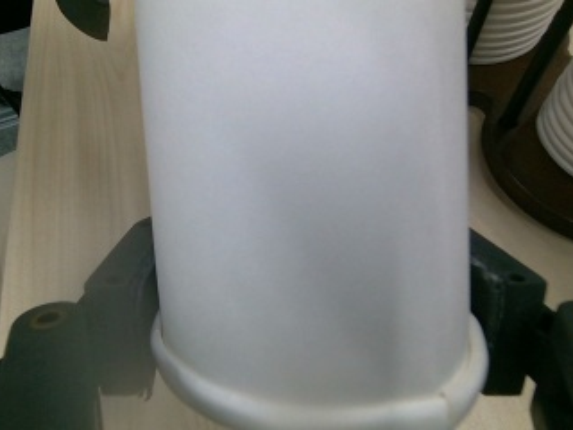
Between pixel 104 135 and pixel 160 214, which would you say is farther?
pixel 104 135

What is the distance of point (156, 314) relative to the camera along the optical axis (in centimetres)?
7.6

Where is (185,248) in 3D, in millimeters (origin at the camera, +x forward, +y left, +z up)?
(64, 17, -6)

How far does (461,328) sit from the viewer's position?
68 millimetres

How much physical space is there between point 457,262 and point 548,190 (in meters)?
0.140

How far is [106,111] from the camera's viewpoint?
238 mm

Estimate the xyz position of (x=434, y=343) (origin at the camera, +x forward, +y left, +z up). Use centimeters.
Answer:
(6.5, -2.4, -2.1)

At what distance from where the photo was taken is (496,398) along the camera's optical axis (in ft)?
0.463

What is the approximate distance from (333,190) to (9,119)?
4.803 feet

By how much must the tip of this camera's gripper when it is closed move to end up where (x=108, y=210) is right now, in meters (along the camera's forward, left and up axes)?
(0.085, 0.094, 0.009)

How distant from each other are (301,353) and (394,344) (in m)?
0.015

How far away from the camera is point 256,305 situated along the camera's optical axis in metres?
0.061

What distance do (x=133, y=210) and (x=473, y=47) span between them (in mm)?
189

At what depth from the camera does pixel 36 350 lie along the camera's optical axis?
0.055 metres

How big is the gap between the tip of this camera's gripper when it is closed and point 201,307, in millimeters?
52

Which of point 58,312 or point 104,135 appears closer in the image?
point 58,312

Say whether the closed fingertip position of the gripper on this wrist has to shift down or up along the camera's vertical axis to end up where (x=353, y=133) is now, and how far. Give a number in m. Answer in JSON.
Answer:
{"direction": "up", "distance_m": 0.018}

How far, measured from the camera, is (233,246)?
0.198ft

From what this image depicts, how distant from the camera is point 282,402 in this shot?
0.203 ft

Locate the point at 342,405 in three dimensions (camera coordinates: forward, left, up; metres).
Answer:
(0.062, -0.009, -0.030)

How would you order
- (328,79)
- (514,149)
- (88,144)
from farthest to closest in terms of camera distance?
(88,144) > (514,149) > (328,79)

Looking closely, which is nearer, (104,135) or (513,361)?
(513,361)

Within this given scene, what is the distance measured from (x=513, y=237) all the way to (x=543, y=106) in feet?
0.212

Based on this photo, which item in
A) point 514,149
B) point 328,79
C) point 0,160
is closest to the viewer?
point 328,79

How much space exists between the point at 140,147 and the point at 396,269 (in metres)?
0.194

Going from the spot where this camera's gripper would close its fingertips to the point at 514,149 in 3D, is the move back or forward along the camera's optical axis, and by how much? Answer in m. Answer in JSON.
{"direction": "forward", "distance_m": 0.076}

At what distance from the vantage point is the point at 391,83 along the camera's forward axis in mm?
57
